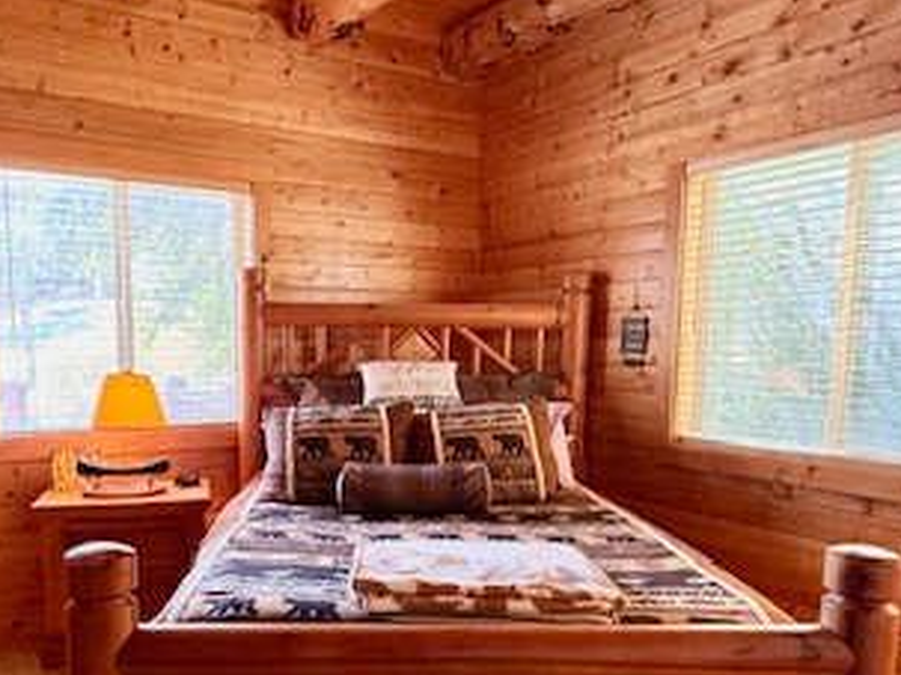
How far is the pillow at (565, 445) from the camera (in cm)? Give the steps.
Opposite edges: (559, 400), (566, 490)
Real span ≈ 35.5 cm
Apparent span = √((566 − 559)² + (490 − 400)²) = 90 px
Focal length ≈ 780 px
Distance from the camera = focal length × real span ÷ apparent span = 780 × 35.5 ÷ 90 = 307.7 cm
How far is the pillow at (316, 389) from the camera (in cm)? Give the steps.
Opposite edges: (283, 393), (361, 388)
Real span ≈ 33.0 cm
Apparent span = √((361 − 283)² + (393 − 388)²) = 78 px
Distance from the camera = focal length × real span ÷ apparent span = 780 × 33.0 ÷ 78 = 330.0 cm
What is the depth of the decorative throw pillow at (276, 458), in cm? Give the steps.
Opposite edges: (276, 406), (271, 498)
Real span ≈ 36.1 cm
Apparent span = √((276 − 271)² + (498 − 406)²) = 92 px
Distance from the camera = focal length × real span ÷ apparent span = 780 × 36.1 ÷ 92 = 306.1 cm
